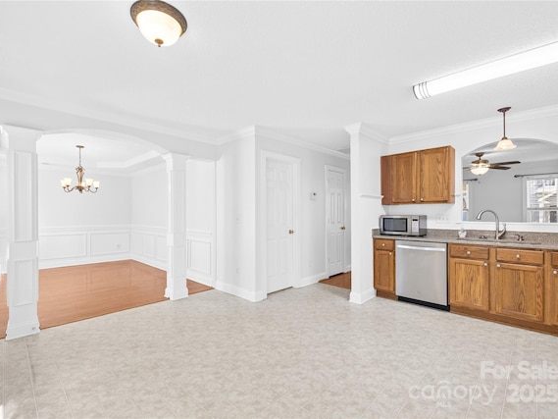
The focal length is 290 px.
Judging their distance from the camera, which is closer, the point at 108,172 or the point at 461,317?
the point at 461,317

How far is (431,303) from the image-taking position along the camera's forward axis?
4025mm

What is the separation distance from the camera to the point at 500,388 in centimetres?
226

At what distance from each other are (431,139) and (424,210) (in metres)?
1.10

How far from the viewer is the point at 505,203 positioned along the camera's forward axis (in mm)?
4234

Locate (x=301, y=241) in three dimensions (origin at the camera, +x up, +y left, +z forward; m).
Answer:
(-0.58, -0.39, 5.14)

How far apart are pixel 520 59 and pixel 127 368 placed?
4.21 m

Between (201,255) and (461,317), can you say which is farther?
(201,255)

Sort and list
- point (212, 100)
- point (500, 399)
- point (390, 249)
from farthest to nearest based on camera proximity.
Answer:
1. point (390, 249)
2. point (212, 100)
3. point (500, 399)

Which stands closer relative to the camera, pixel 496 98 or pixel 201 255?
pixel 496 98

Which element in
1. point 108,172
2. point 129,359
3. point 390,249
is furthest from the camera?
point 108,172

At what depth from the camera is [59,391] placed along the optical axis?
2.12m

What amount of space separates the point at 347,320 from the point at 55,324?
3549 mm

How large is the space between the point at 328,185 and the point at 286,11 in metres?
4.11

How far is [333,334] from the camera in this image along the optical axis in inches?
125

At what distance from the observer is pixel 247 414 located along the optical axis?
6.28 ft

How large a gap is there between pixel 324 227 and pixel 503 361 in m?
3.37

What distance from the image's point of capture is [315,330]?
328 centimetres

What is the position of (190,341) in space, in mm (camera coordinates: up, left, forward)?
(-1384, 927, 2952)

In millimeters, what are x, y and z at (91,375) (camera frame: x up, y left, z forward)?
(-1386, 1569, 2328)

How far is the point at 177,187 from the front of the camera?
4.46 meters

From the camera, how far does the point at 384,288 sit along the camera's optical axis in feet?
14.6

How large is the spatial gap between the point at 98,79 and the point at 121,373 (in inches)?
106
